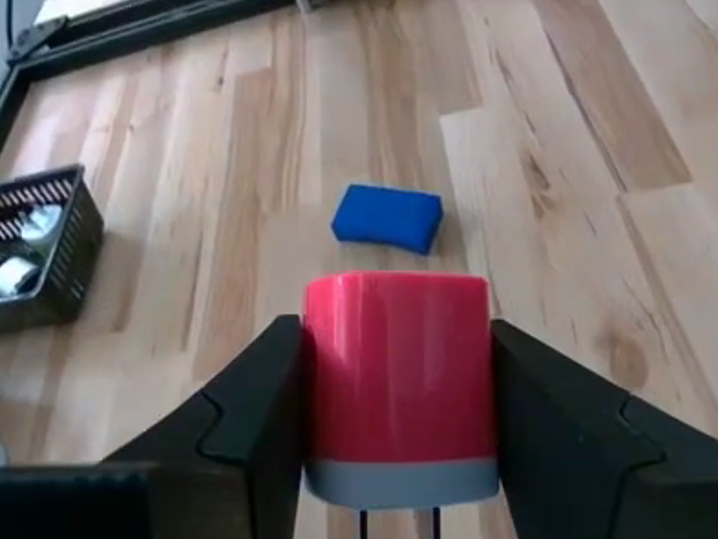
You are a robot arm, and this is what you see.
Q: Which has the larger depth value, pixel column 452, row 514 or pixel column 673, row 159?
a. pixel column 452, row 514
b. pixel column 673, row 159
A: b. pixel column 673, row 159
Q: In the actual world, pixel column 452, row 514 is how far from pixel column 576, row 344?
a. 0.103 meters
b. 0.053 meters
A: a. 0.103 meters
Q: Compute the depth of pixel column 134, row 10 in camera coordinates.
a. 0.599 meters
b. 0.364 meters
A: a. 0.599 meters
